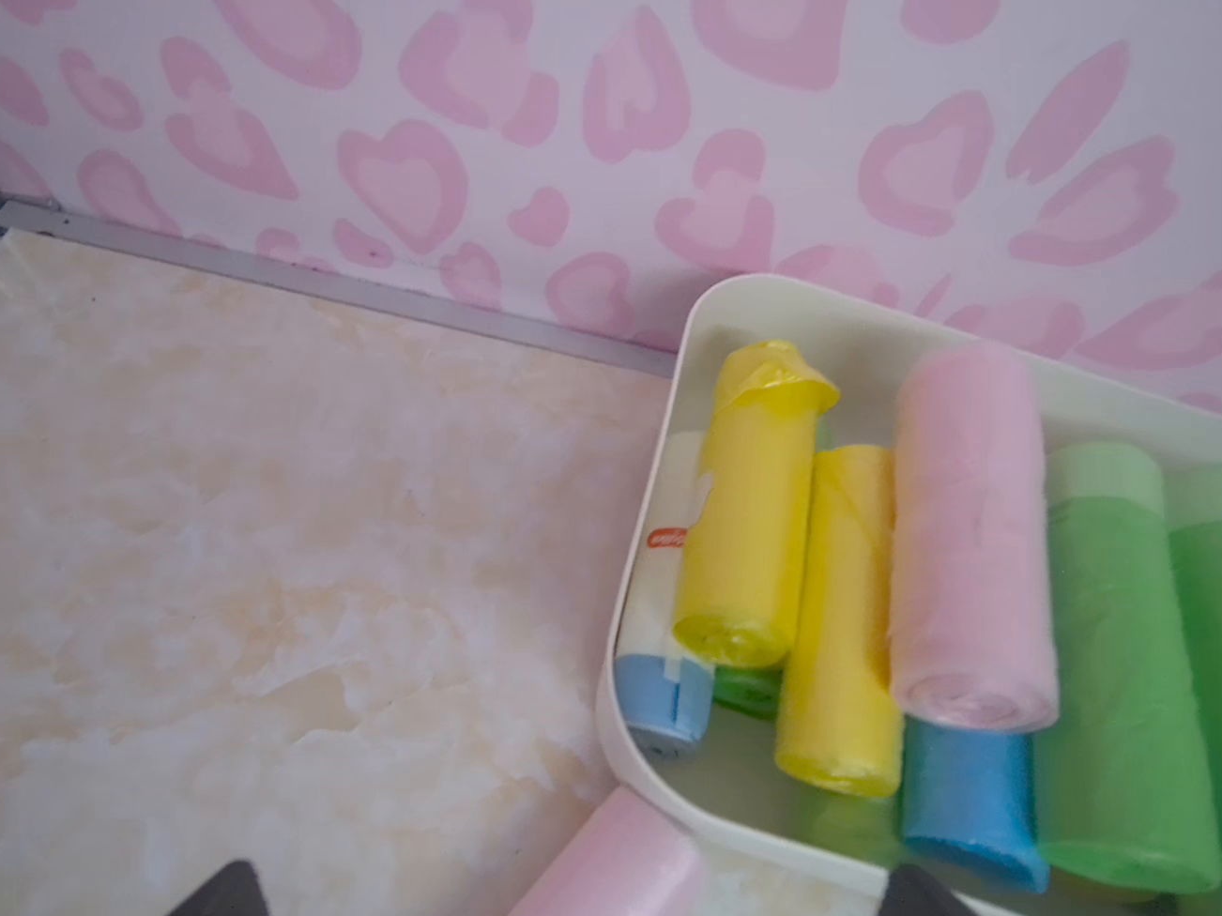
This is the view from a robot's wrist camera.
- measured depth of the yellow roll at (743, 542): 242 mm
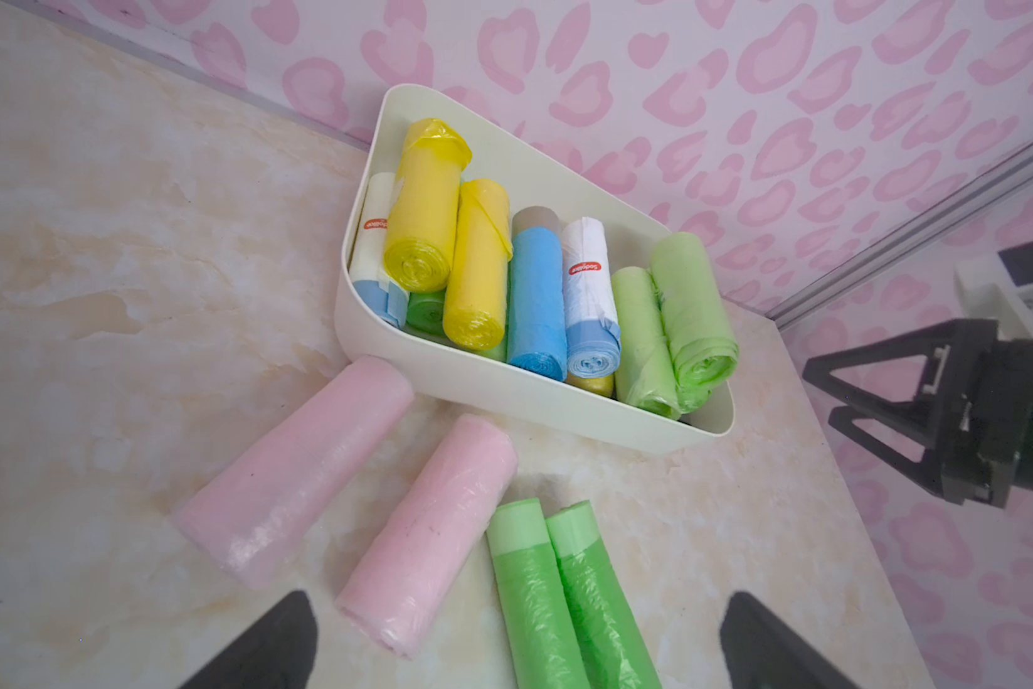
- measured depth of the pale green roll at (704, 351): 326 mm
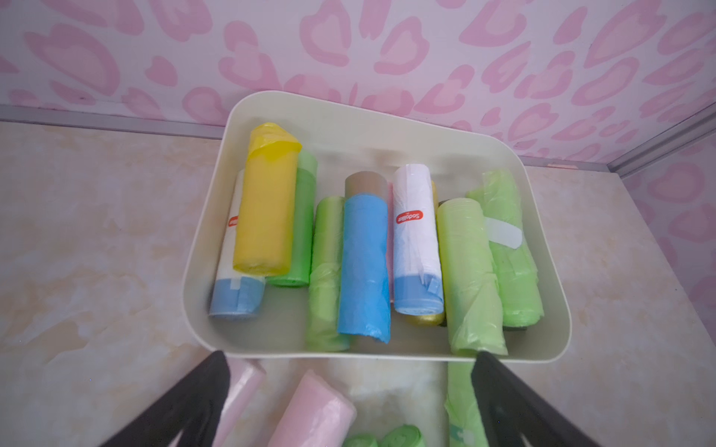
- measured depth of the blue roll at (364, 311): 203 mm
